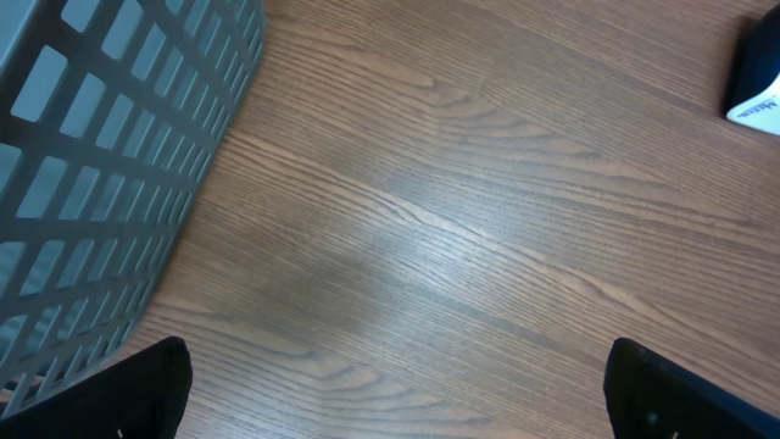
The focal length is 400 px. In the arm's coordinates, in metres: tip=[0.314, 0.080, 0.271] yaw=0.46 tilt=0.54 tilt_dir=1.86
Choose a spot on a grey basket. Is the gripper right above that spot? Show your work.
Grey basket: at (128, 71)
Spot straight below the gripper: (360, 279)
Error right in the picture ≈ -0.112 m
Error up in the picture ≈ 0.106 m
Picture right, in the arm's axes = (cos(yaw), sin(yaw)) = (cos(0.46), sin(0.46)) = (0.896, 0.444)
Picture up, in the arm's axes = (-sin(yaw), cos(yaw)) = (-0.444, 0.896)
Move = error right × picture right + error up × picture up = -0.112 × (0.896, 0.444) + 0.106 × (-0.444, 0.896) = (-0.147, 0.045) m
Goal = tip + move = (0.314, 0.080) + (-0.147, 0.045) = (0.167, 0.125) m
Distance to move = √((-0.147)² + 0.045²) = 0.154 m
Lined up (within 0.02 m)? 0.154 ≥ 0.02, so no
